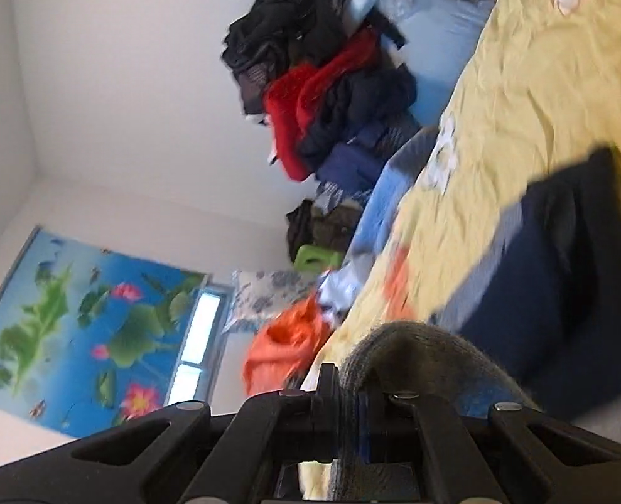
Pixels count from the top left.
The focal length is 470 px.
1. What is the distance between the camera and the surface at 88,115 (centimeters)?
261.7 cm
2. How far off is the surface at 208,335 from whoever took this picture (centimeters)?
262.4 cm
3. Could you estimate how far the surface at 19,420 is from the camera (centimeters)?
205.7 cm
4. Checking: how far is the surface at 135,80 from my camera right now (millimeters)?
2419 mm
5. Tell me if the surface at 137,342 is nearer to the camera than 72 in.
no
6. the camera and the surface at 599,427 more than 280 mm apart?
no
